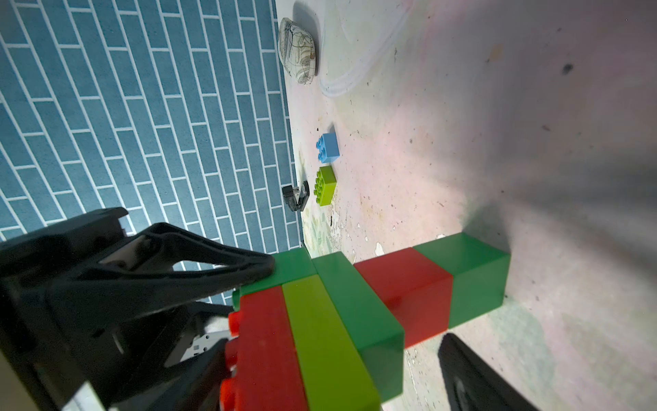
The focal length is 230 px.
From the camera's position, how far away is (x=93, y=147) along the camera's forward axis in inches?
22.18

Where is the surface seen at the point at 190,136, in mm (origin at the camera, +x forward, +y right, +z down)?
(625, -384, -191)

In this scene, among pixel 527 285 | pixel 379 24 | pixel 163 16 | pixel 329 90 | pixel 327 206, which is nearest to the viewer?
pixel 527 285

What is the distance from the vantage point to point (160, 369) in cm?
11.0

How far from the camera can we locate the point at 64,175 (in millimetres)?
562

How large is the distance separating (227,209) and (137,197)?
226mm

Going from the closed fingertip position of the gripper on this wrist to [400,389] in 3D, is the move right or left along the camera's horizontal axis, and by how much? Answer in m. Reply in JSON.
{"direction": "right", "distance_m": 0.027}

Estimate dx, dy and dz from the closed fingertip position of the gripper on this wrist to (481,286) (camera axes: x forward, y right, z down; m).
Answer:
(0.024, 0.077, -0.015)

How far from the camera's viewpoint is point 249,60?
61.8cm

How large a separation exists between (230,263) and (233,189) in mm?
641

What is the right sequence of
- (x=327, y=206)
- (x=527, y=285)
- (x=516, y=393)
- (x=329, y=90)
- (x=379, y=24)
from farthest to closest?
(x=327, y=206)
(x=329, y=90)
(x=379, y=24)
(x=527, y=285)
(x=516, y=393)

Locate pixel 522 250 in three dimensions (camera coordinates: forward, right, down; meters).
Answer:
(0.115, 0.095, 0.018)

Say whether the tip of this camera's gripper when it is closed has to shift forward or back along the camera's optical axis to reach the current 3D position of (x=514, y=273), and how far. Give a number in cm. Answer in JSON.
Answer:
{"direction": "forward", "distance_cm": 2.6}

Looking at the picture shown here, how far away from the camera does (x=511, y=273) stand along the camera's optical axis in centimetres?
12.2

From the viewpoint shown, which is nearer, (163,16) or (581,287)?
(581,287)

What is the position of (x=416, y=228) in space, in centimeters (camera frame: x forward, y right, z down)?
(19.3, 7.0, 1.3)

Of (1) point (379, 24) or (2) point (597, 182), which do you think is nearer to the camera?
(2) point (597, 182)

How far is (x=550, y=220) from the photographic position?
0.102m

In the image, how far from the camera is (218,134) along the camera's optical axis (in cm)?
64.7

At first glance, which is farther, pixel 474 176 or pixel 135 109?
pixel 135 109

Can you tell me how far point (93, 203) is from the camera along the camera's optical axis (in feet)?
1.966

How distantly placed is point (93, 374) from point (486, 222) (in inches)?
7.77

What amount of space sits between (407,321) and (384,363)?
0.094 ft

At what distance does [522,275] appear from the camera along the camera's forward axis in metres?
0.117

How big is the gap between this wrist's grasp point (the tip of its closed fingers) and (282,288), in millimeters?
31

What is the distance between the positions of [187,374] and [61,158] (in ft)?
2.578

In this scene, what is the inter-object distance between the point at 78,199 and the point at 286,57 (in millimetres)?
645
